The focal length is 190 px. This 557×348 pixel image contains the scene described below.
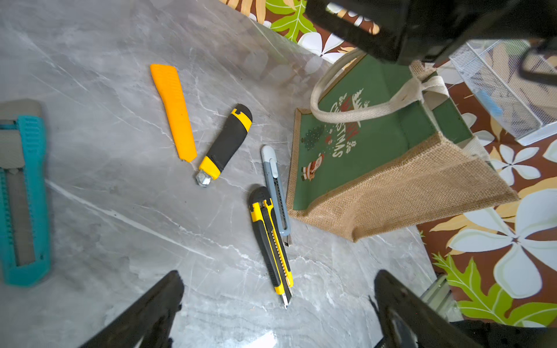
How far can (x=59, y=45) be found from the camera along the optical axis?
229 mm

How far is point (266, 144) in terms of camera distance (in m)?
0.369

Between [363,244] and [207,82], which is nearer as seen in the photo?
[207,82]

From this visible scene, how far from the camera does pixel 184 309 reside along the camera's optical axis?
20.9 cm

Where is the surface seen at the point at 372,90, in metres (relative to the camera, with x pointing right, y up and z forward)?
(0.132, 0.106, 0.268)

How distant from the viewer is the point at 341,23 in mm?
149

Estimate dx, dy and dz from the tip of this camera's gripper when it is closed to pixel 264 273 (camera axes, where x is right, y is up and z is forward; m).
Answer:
(-0.018, -0.085, 0.181)

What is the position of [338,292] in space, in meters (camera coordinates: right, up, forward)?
(0.106, -0.197, 0.340)

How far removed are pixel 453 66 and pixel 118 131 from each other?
851mm

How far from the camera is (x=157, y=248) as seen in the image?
21.4cm

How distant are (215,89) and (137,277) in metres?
0.279

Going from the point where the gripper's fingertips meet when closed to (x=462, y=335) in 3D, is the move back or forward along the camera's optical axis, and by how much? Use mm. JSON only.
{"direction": "back", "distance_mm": 35}

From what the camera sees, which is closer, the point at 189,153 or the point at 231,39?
the point at 189,153

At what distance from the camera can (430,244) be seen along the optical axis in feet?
2.101

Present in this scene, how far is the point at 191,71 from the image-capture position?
0.328m

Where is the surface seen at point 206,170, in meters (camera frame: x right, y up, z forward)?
(-0.097, 0.002, 0.268)

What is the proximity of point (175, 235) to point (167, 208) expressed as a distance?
32mm

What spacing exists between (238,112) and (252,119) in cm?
2.9

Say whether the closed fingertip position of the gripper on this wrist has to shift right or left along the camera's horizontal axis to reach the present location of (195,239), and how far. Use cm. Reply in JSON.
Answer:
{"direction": "left", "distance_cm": 10.1}

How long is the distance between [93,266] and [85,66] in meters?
0.219

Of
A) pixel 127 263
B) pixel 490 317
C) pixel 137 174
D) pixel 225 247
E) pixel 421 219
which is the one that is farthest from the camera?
pixel 490 317

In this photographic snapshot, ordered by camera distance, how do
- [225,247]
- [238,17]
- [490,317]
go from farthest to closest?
[490,317], [238,17], [225,247]

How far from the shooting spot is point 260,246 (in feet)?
0.925

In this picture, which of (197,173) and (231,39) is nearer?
(197,173)

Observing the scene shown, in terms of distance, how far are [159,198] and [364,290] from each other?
391mm

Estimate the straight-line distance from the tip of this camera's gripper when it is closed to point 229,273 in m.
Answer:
0.179

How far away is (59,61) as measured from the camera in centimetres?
22.3
